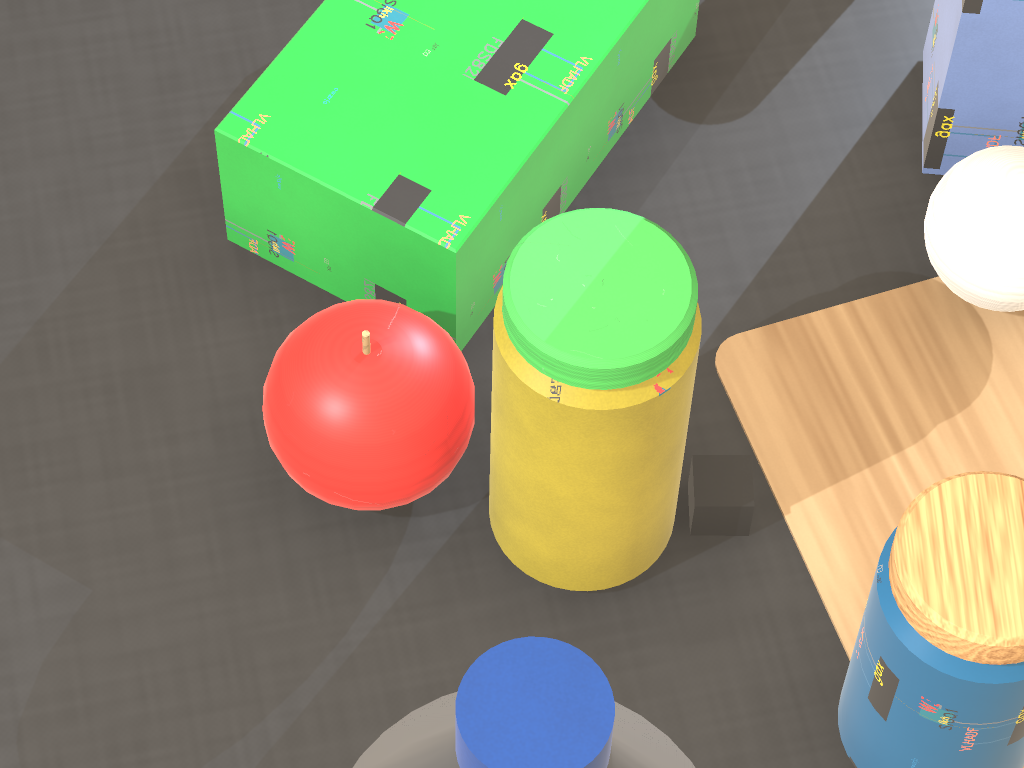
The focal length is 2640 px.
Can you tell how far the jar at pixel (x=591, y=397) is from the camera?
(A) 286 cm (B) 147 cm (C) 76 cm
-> C
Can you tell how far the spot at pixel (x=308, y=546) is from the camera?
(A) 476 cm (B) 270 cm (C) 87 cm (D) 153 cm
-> C
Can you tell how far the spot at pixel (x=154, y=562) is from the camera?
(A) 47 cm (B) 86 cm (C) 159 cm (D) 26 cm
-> B
